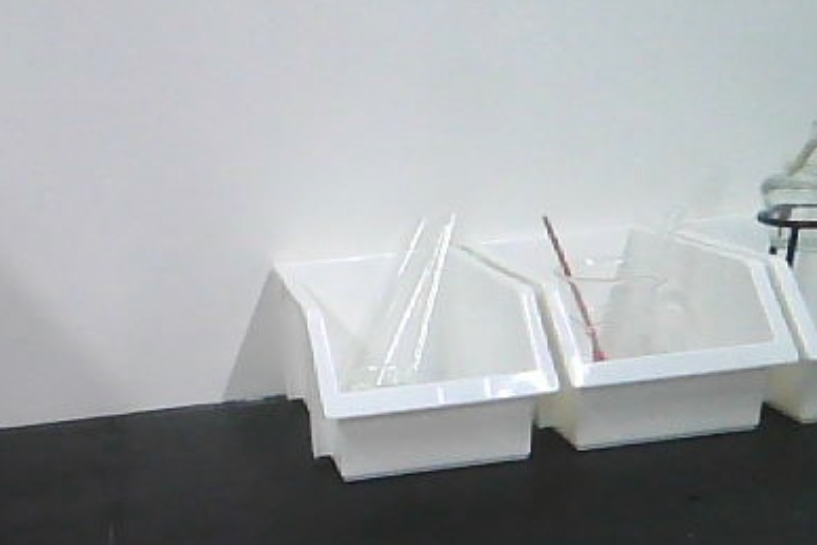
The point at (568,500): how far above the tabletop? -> Measured up from the tabletop, the point at (568,500) is at 0 cm.
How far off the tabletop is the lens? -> The lens's height over the tabletop is 27 cm.
